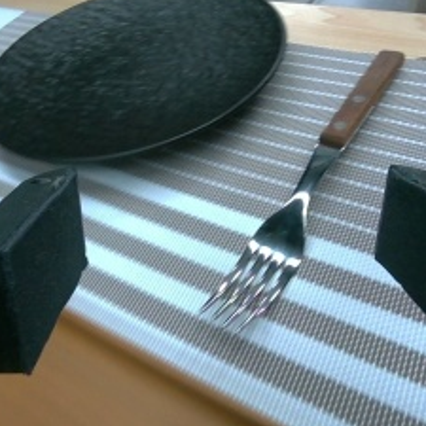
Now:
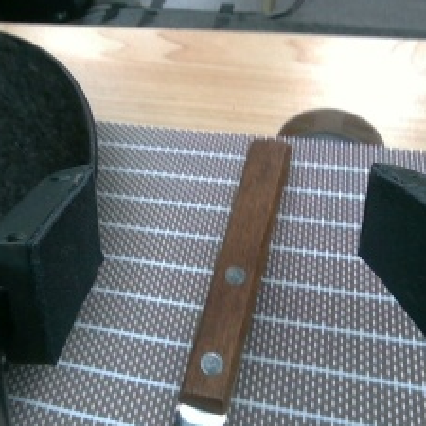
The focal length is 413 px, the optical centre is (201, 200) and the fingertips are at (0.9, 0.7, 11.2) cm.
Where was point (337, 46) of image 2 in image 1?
out of view
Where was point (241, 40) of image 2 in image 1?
[381, 15]
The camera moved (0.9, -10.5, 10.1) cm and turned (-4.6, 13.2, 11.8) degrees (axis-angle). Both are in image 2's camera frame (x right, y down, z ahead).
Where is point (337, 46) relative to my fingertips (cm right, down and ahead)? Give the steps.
Match in image 1: out of view, so can't triangulate
Depth by eye ≈ 23.4 cm
Right of the camera = (x − centre x) × depth / focal length = (337 − 201) × 23.4 / 413 = 7.7 cm
Down from the camera = (y − centre y) × depth / focal length = (46 − 200) × 23.4 / 413 = -8.7 cm
Offset = (right, down, depth) − fingertips = (7.7, -8.7, 23.4) − (0.9, 0.7, 11.2) = (6.8, -9.4, 12.2) cm
Between the fingers? no
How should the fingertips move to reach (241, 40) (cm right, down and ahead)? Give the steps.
Match in image 1: (381, 15)
Lens distortion: small
With the camera's turn undone = (381, 15) rotated by (4.6, -13.2, -11.8) degrees = (239, -37)
Shift in y = -37 − 40 = -77 px
Pixels from centre = -37 − 200 = -237 px
Depth = (focal length × move down − pixels from centre × move ahead) / shift = (413 × (-10.5) − (-237) × 10.1) / (-77) = (-4336.5 − (-2393.7)) / (-77) = -1942.8 / (-77) = 25.2 cm
Right of the camera = (x − centre x) × depth / focal length = (241 − 201) × 25.2 / 413 = 2.4 cm
Down from the camera = (y − centre y) × depth / focal length = (40 − 200) × 25.2 / 413 = -9.8 cm
Offset = (right, down, depth) − fingertips = (2.4, -9.8, 25.2) − (0.9, 0.7, 11.2) = (1.5, -10.5, 14.0) cm
Between the fingers? no
